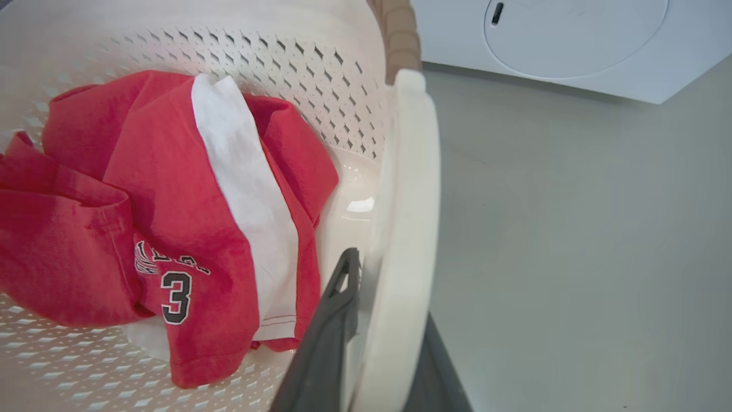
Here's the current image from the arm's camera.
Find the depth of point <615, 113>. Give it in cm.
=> 22.4
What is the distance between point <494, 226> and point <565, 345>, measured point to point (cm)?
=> 10.3
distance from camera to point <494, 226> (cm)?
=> 22.8
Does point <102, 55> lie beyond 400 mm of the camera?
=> no
